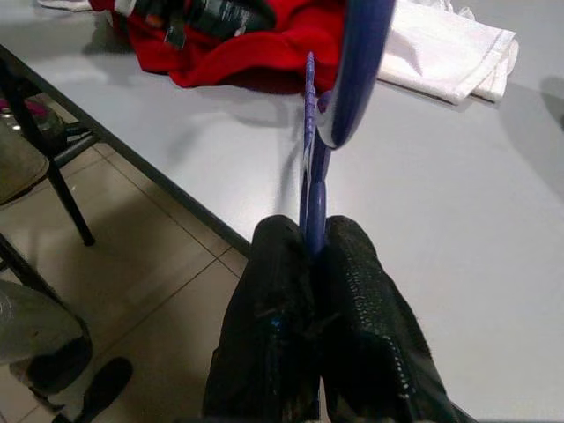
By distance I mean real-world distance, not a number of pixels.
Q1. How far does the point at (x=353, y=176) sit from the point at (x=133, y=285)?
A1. 33.1 inches.

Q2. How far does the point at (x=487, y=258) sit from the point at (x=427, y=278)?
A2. 1.5 inches.

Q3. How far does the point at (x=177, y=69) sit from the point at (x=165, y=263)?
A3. 30.3 inches.

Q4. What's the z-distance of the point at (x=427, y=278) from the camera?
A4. 6.6 inches.

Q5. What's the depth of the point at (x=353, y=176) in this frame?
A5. 8.2 inches.

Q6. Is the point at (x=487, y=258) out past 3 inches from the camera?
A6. Yes.

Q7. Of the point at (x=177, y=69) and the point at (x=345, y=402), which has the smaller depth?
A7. The point at (x=345, y=402).

